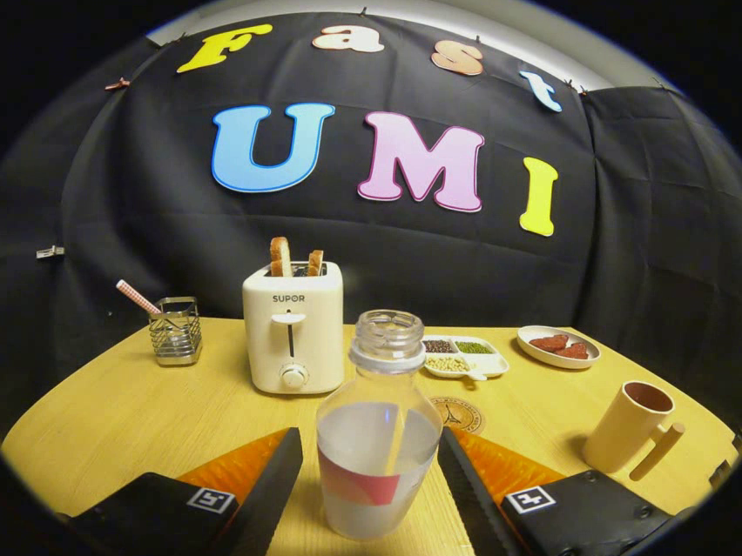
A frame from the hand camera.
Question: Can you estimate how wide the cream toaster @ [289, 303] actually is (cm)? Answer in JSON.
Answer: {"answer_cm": 11.4}

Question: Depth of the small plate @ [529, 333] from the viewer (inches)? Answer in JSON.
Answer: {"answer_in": 24.3}

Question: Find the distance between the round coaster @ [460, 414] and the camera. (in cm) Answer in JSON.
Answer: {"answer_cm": 32.7}

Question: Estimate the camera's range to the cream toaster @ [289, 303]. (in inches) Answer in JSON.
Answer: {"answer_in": 11.7}

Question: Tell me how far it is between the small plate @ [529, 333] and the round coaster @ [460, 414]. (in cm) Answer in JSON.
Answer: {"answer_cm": 40.3}

